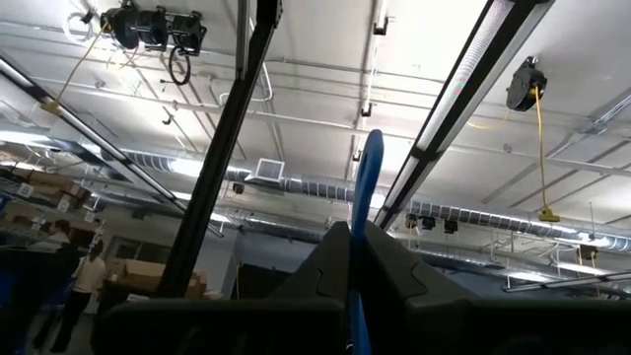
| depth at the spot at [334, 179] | 4.53 metres |
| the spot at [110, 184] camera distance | 5.20 metres |
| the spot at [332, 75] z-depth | 2.95 metres |
